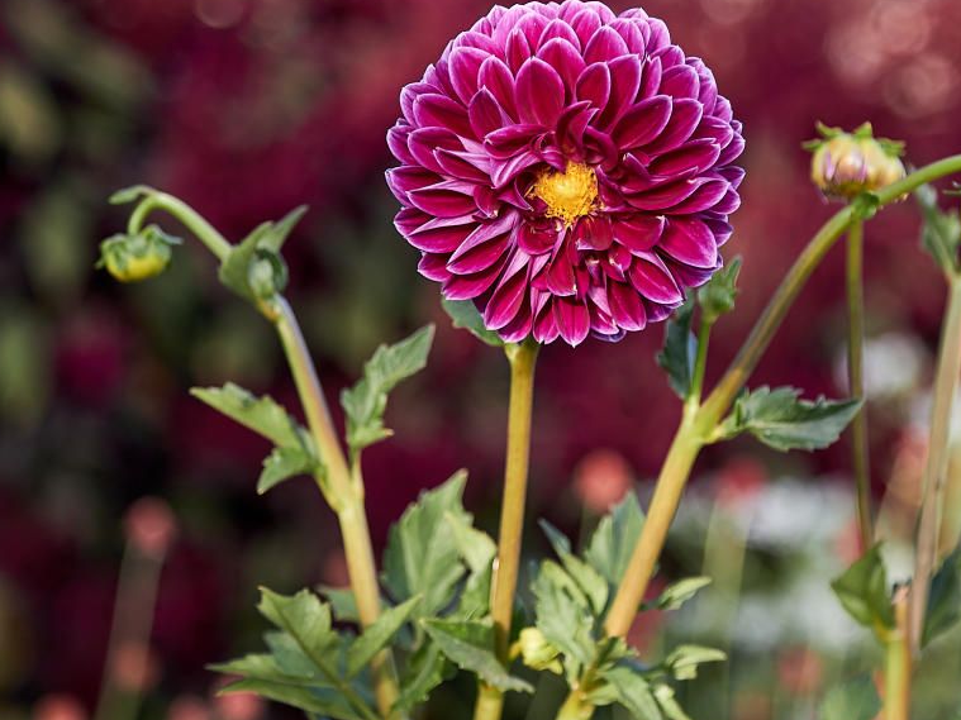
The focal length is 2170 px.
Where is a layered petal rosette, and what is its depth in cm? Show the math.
Location: (566, 170)
Opposite edges: (396, 124), (728, 218)
Size in the image = √((728 - 396)² + (218 - 124)²) = 345 px
Real size ≈ 9.5 cm
Distance = focal length · real size / size in the image = 2170 · 9.5 / 345 = 59.8 cm
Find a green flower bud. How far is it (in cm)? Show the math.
Location: (854, 162)
Opposite edges: (813, 161), (903, 163)
Size in the image = √((903 - 813)² + (163 - 161)²) = 90 px
Real size ≈ 2.8 cm
Distance = focal length · real size / size in the image = 2170 · 2.8 / 90 = 67.5 cm
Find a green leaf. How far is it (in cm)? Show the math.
Location: (788, 419)
Opposite edges: (726, 418), (851, 420)
Size in the image = √((851 - 726)² + (420 - 418)²) = 125 px
Real size ≈ 3.7 cm
Distance = focal length · real size / size in the image = 2170 · 3.7 / 125 = 64.2 cm
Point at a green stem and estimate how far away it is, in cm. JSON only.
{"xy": [938, 447], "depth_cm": 74.2}
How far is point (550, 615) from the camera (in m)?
0.623
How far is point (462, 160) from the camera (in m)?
0.593
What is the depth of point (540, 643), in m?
0.631
